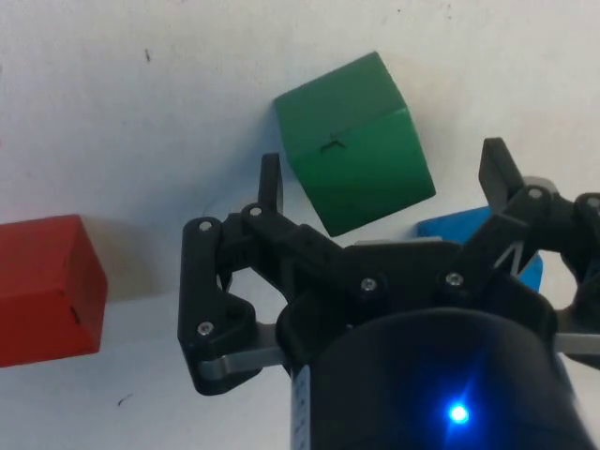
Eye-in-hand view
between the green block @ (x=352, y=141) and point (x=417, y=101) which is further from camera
Point (x=417, y=101).
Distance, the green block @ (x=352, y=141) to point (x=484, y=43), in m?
0.084 metres.
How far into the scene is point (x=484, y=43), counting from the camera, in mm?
254 millimetres.
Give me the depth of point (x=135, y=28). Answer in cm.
22.7 centimetres.
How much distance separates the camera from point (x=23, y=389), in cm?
36.8 centimetres.
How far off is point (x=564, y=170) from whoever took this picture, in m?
0.312 metres.
